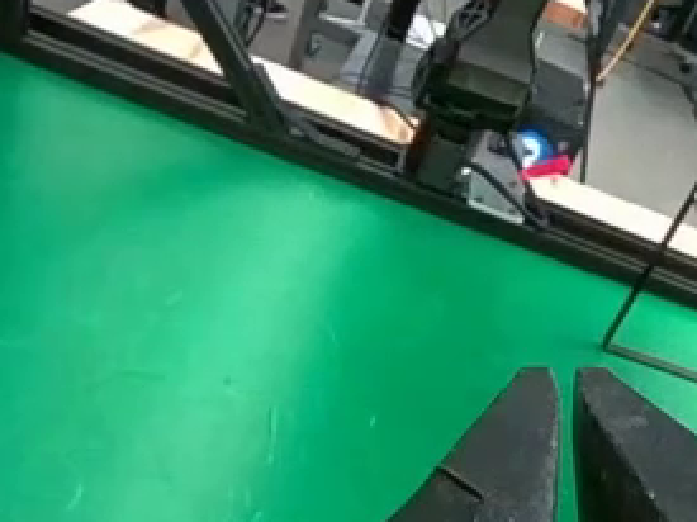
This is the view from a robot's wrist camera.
pixel (166, 203) z-depth: 603 mm
depth of pixel (41, 462): 402 mm
pixel (424, 307) range from camera: 588 mm
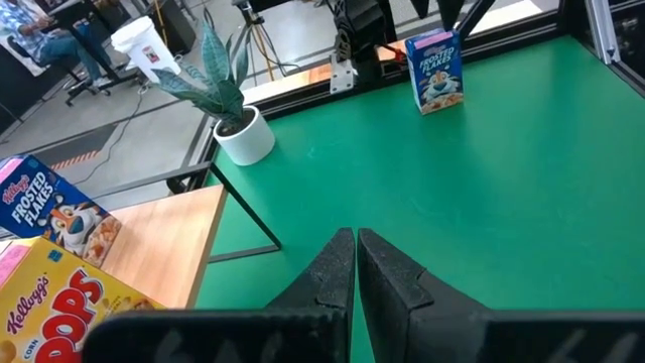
pixel (19, 120) z-depth: 4464 mm
depth of pixel (129, 89): 3951 mm
pixel (37, 230) range from camera: 306 mm
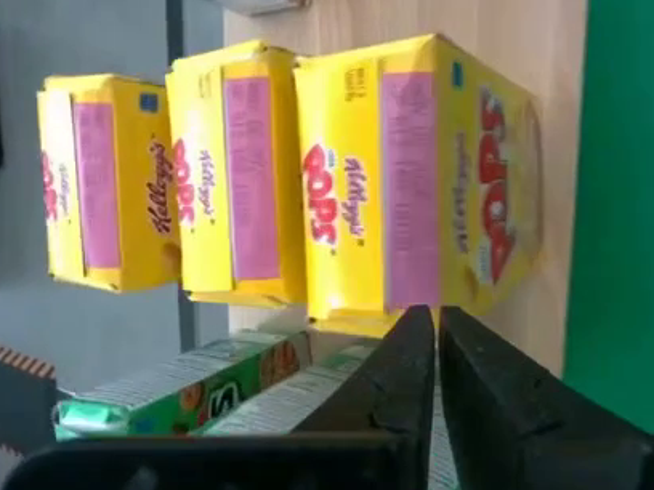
pixel (138, 24) z-depth: 1771 mm
depth of pixel (597, 21): 319 mm
pixel (44, 42) range from camera: 2058 mm
